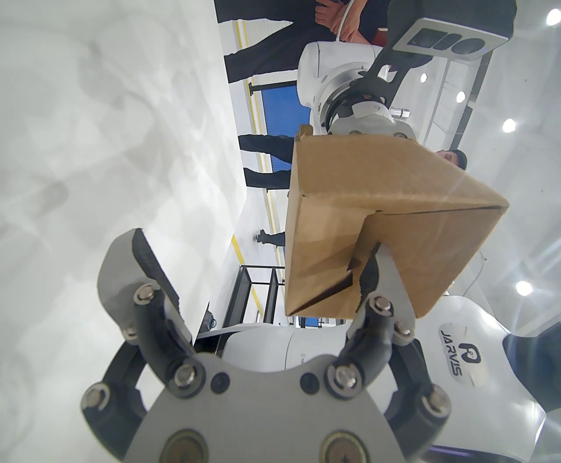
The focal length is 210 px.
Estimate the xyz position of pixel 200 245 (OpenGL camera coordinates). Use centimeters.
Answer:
(-13.2, -2.1, -41.0)

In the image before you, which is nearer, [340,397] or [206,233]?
[340,397]

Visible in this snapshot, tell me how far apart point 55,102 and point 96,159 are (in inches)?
2.09

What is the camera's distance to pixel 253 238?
288.2 cm

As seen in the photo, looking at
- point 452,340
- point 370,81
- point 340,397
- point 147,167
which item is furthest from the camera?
point 452,340

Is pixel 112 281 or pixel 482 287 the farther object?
pixel 482 287

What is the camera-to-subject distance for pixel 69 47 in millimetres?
155

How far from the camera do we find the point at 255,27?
7.477 ft

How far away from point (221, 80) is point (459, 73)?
4811 mm

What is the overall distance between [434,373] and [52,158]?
1.787ft

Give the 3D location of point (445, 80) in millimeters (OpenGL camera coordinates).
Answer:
(3188, 2784, -3466)

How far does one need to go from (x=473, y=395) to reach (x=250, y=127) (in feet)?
9.817

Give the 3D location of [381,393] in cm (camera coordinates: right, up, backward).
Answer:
(19.5, -27.3, -34.5)

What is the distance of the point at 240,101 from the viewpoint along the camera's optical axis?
2.362 metres

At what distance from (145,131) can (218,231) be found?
0.893 ft

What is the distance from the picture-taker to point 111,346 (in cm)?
21.1

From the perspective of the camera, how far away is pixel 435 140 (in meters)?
3.938

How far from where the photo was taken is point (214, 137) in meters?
0.448

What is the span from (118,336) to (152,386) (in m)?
0.110

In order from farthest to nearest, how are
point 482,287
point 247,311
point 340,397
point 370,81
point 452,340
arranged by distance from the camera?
point 482,287 → point 247,311 → point 452,340 → point 370,81 → point 340,397

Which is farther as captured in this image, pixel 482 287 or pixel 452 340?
pixel 482 287

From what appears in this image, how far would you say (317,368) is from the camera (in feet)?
0.195

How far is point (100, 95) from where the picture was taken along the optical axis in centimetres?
19.0
